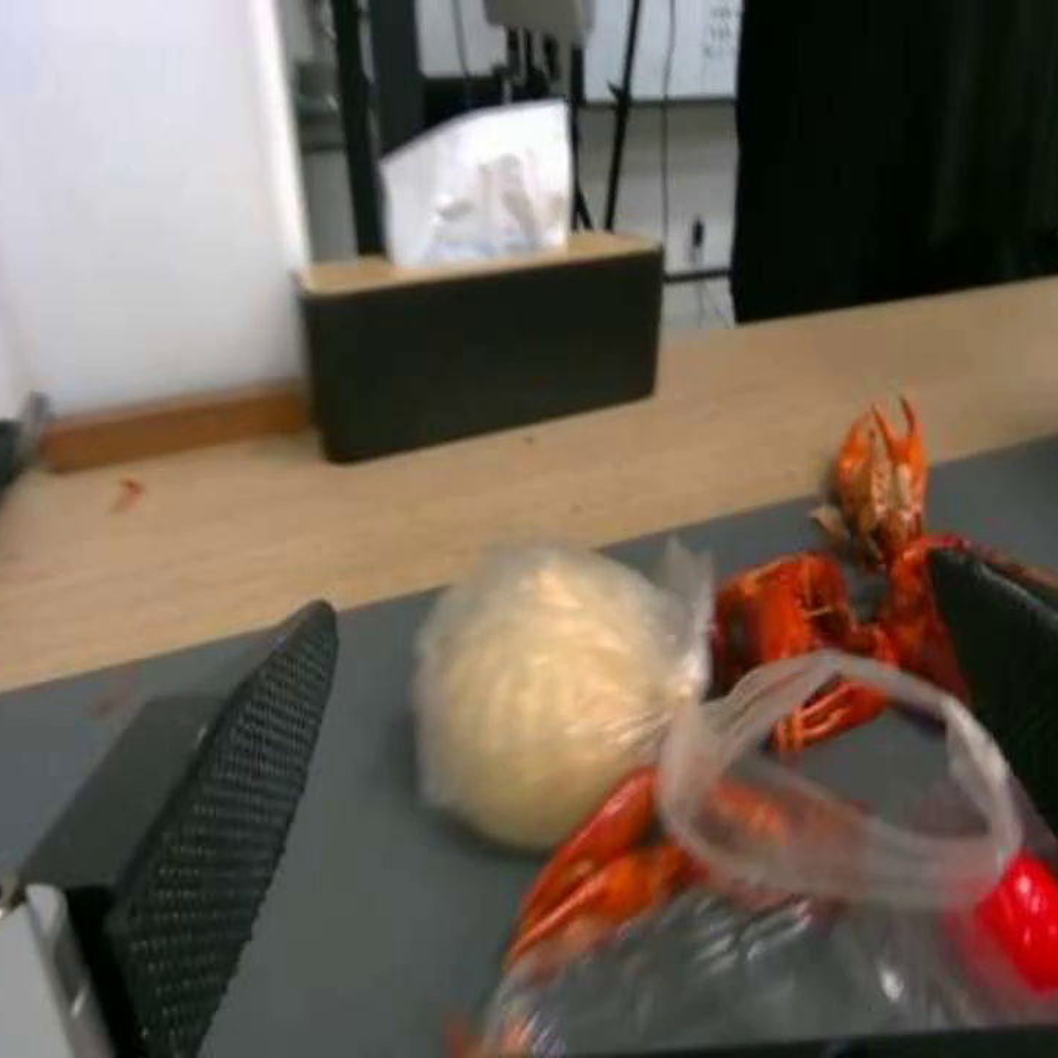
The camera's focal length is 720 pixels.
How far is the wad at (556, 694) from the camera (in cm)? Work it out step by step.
Actual size ≈ 9.4 cm
Edge pixels: (412, 694), (703, 694)
Apparent size = 703 - 412 = 291 px
Depth = focal length * actual size / apparent size = 720 * 9.4 / 291 = 23.3 cm
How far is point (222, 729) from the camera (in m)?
0.088
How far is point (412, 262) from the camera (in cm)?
47.0
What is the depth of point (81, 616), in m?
0.325
